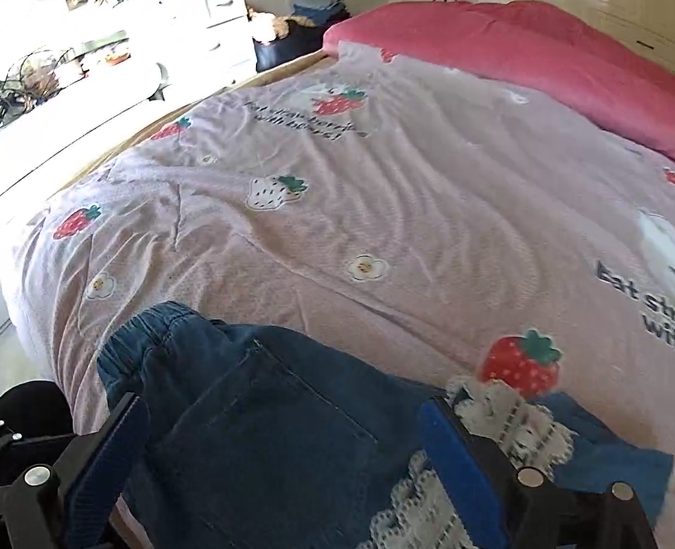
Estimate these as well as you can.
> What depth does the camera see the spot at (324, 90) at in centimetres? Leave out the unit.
64
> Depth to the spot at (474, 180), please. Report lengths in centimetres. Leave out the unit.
39
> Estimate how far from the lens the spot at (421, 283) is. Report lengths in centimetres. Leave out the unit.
30
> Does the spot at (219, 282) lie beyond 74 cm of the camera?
No
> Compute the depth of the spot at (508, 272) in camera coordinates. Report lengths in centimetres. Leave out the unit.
30
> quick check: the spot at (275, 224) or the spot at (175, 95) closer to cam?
spot at (275, 224)
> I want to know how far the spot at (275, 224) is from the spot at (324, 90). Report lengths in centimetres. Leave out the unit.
41
